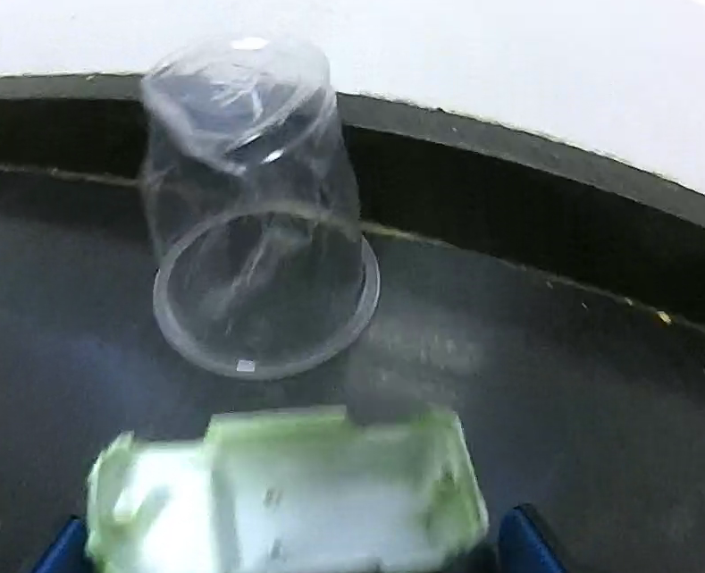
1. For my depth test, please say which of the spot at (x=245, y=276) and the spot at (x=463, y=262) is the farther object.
The spot at (x=463, y=262) is more distant.
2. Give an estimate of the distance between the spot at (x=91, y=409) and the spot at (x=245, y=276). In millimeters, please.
Roughly 59 millimeters in a straight line.
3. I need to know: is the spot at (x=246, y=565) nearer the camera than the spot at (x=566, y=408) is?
Yep
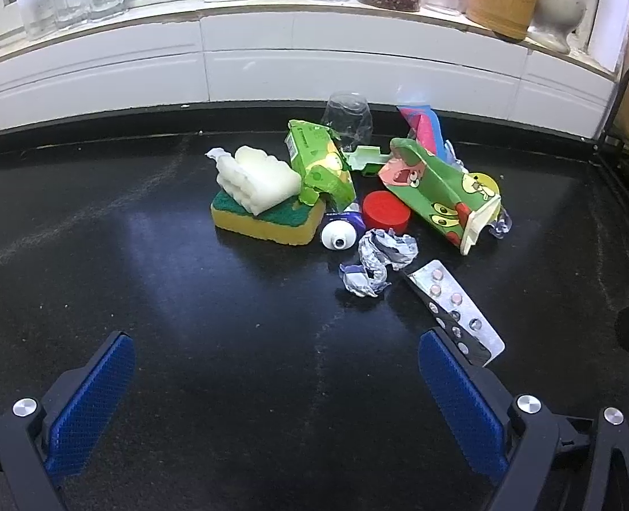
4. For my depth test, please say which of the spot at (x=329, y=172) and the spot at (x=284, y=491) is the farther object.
The spot at (x=329, y=172) is more distant.
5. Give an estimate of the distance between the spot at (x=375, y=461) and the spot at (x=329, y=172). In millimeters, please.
Roughly 232 millimeters in a straight line.
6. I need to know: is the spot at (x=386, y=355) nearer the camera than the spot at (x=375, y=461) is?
Nope
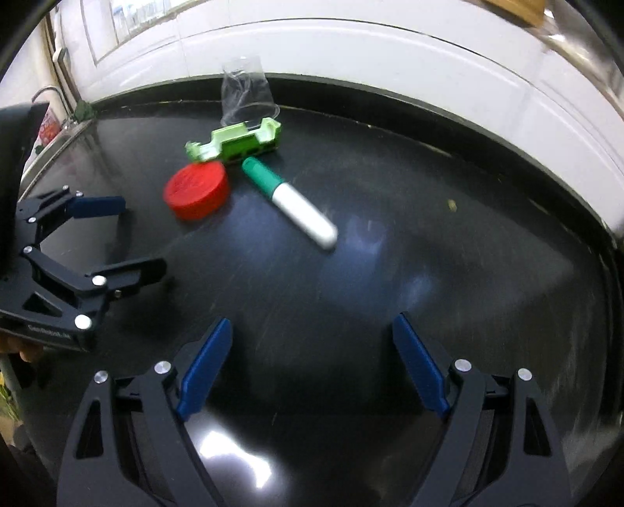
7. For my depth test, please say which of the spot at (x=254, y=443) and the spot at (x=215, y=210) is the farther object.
The spot at (x=215, y=210) is more distant.
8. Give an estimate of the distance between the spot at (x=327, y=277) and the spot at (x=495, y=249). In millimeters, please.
Roughly 112 millimeters in a straight line.
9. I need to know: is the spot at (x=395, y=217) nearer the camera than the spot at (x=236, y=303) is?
Nope
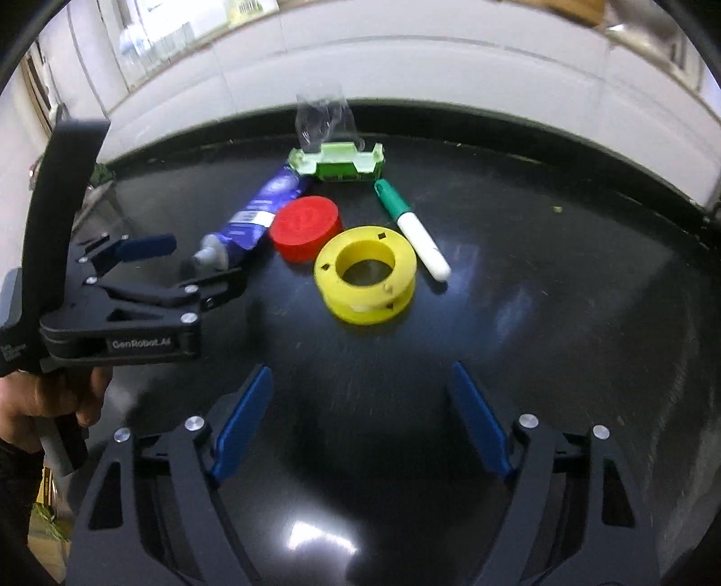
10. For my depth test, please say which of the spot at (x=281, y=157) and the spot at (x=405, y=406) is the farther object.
The spot at (x=281, y=157) is more distant.
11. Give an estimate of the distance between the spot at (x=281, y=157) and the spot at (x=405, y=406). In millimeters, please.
Roughly 269 millimeters in a straight line.
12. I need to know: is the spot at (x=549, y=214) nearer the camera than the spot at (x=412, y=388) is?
Nope
